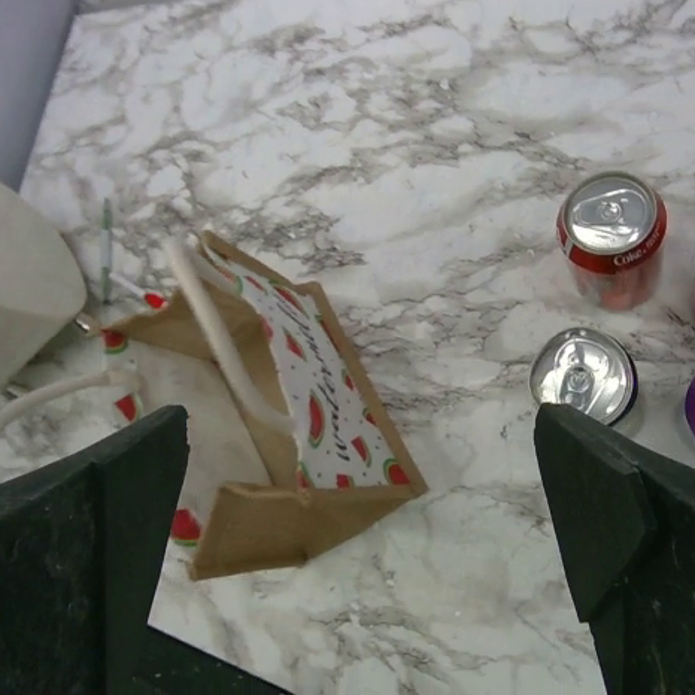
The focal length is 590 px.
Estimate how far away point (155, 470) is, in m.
0.125
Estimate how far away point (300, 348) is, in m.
0.425
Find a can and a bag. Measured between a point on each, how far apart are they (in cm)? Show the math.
Can: pixel (613, 218), depth ≈ 34.8 cm
Bag: pixel (264, 419), depth ≈ 33.5 cm
Difference in the image plane ≈ 23.6 cm
Depth difference = 34.8 - 33.5 = 1.3 cm
Distance = √(difference in the image plane² + depth difference²) = √(23.6² + 1.3²) = 23.6 cm
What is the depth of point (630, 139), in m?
0.472
